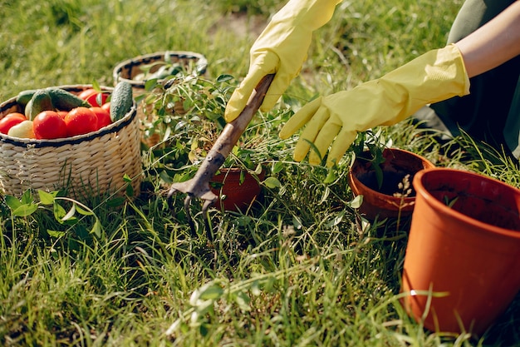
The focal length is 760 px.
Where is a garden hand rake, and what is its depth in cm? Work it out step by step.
Location: (219, 157)
Edge pixels: (186, 215), (271, 74)
Apparent size = sqrt((271 - 186)^2 + (215 - 74)^2) = 165 px
Real size ≈ 23.0 cm
Distance = focal length * real size / apparent size = 760 * 23.0 / 165 = 105.9 cm
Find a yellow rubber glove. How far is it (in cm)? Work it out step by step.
Location: (376, 104)
Edge pixels: (282, 137), (463, 62)
Apparent size = sqrt((463 - 282)^2 + (137 - 62)^2) = 196 px
Real size ≈ 28.4 cm
Distance = focal length * real size / apparent size = 760 * 28.4 / 196 = 110.1 cm
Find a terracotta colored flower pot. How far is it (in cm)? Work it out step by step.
Location: (390, 183)
Edge pixels: (360, 208), (415, 154)
Apparent size = sqrt((415 - 360)^2 + (208 - 154)^2) = 77 px
Real size ≈ 11.6 cm
Distance = focal length * real size / apparent size = 760 * 11.6 / 77 = 114.5 cm
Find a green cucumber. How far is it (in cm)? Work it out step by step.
Location: (66, 99)
Edge pixels: (47, 91), (90, 106)
Apparent size = sqrt((90 - 47)^2 + (106 - 91)^2) = 46 px
Real size ≈ 7.5 cm
Distance = focal length * real size / apparent size = 760 * 7.5 / 46 = 123.9 cm
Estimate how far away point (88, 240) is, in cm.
112.5
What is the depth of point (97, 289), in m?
1.059
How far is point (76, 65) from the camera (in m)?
1.626
